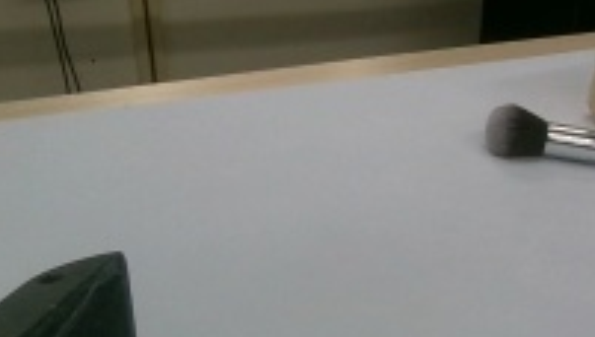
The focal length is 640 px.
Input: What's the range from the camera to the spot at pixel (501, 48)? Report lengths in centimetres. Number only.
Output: 66.9
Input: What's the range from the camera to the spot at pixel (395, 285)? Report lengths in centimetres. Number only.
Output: 28.0
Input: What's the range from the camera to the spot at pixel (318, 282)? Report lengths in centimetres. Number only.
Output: 28.2
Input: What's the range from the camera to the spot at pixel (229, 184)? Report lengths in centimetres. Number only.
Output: 36.2
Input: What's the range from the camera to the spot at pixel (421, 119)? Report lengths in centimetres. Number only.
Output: 44.9
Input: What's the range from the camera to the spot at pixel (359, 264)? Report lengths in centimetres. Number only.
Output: 29.4
